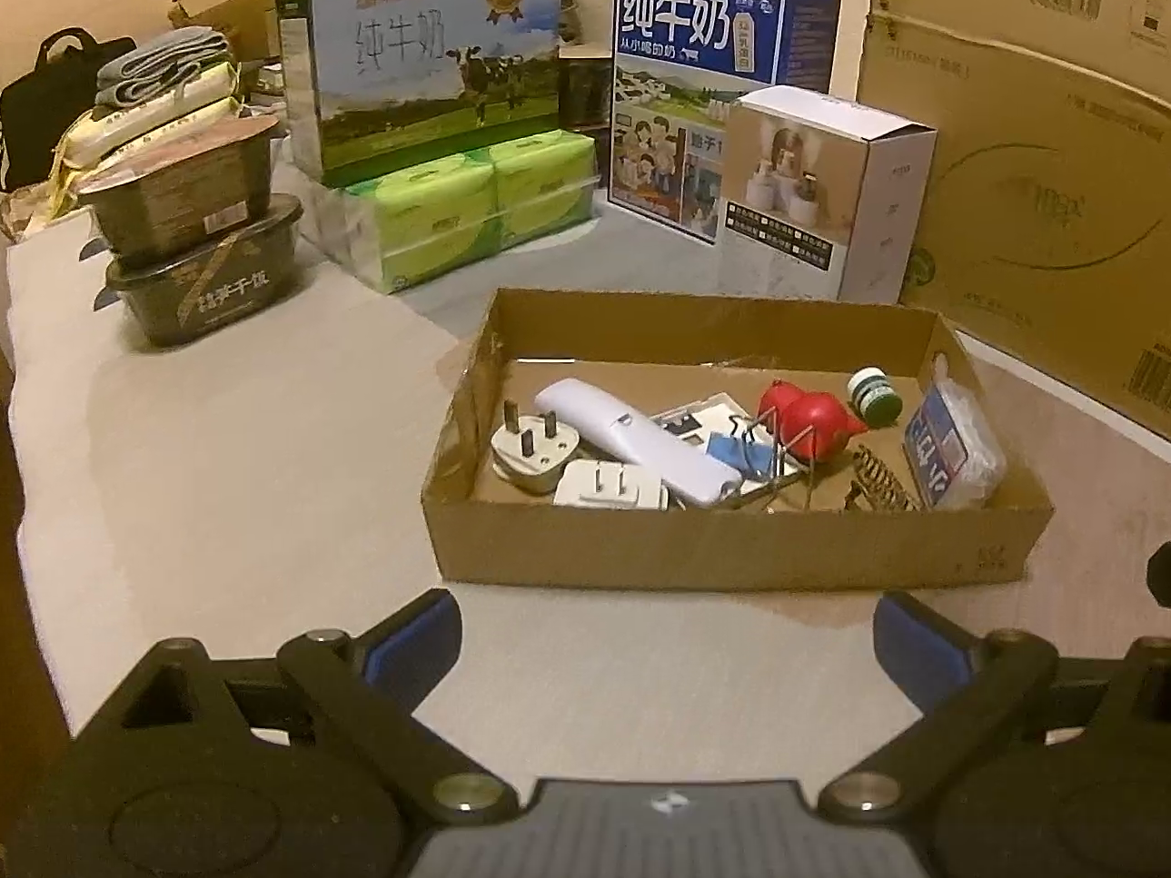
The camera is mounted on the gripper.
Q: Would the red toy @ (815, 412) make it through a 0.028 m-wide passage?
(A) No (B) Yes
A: (A)
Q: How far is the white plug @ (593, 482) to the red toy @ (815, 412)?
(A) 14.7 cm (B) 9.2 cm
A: (A)
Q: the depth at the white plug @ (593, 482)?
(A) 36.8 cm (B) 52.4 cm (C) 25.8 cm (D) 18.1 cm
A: (A)
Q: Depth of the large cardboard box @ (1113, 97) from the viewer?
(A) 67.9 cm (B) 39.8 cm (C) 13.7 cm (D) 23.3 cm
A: (B)
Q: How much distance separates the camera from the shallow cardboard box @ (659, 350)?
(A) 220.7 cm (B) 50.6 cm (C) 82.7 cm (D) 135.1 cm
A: (B)
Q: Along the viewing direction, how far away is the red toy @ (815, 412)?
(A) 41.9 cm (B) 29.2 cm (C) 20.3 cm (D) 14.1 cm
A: (A)
